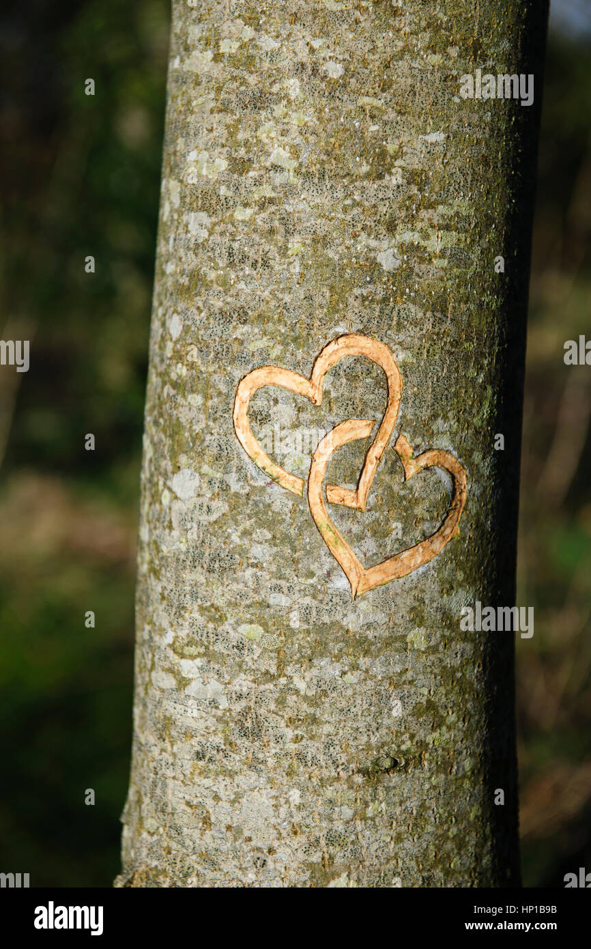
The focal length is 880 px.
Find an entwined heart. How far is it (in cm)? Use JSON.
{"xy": [369, 464], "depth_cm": 60.0}
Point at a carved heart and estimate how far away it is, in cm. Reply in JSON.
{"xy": [316, 399], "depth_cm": 59.4}
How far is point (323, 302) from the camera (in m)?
0.592
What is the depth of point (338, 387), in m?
0.595
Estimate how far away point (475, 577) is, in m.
0.642
